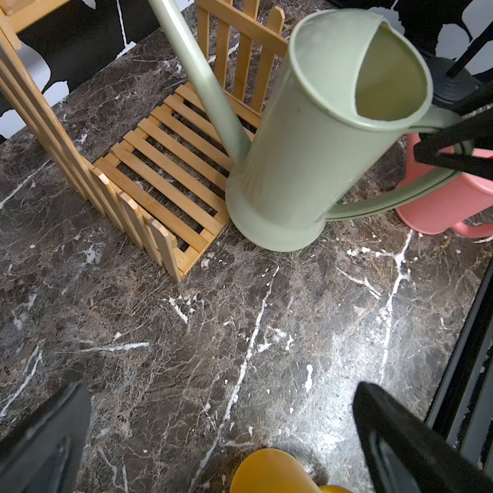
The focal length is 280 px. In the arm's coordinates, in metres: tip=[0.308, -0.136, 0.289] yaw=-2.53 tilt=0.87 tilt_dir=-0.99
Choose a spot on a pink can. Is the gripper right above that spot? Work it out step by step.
Pink can: at (441, 211)
Going straight down, the gripper lands at: (213, 373)
Gap right in the image: about 0.317 m
Gap up in the image: about 0.189 m
Image right, in the arm's axes = (cos(yaw), sin(yaw)) = (cos(-2.53), sin(-2.53)) = (-0.819, -0.574)
Image up, in the arm's axes = (-sin(yaw), cos(yaw)) = (0.574, -0.819)
Move = gap right * image right + gap up * image up = 0.317 * (-0.819, -0.574) + 0.189 * (0.574, -0.819) = (-0.151, -0.337) m
Target = tip + move = (0.308, -0.136) + (-0.151, -0.337) = (0.157, -0.473) m
Distance to move = sqrt((-0.151)^2 + (-0.337)^2) = 0.369 m
Lined up (within 0.02 m)? 0.369 >= 0.02, so no
